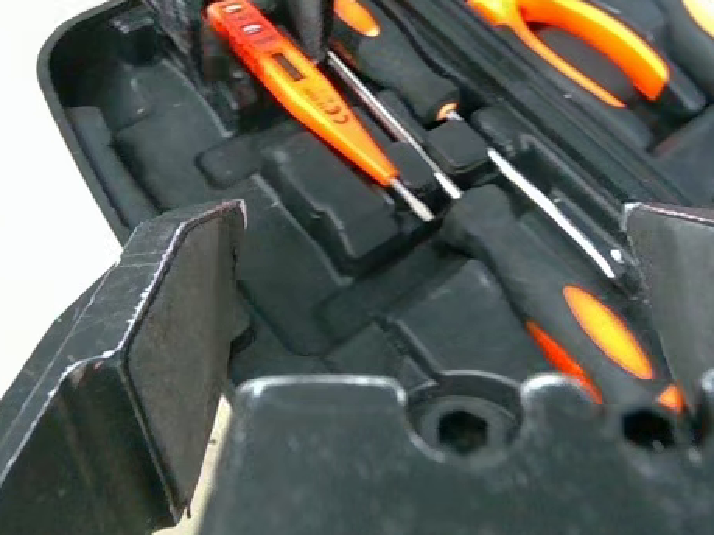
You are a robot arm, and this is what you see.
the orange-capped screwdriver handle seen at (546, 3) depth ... 26 centimeters
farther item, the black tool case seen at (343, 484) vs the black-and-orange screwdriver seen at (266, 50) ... the black-and-orange screwdriver
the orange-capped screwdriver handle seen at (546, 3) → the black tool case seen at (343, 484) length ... 25 centimeters
